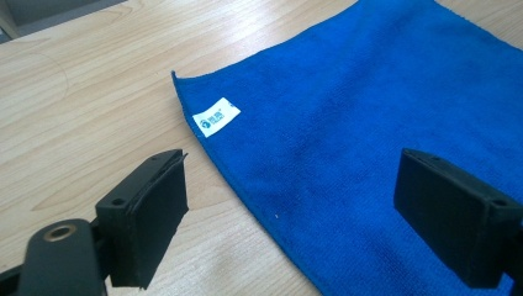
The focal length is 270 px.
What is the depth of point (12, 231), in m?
0.162
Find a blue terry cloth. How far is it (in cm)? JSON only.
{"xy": [395, 78], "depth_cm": 23.3}
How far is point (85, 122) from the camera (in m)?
0.204
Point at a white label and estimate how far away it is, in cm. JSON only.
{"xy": [215, 119], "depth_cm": 20.4}
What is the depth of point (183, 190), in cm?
9.5
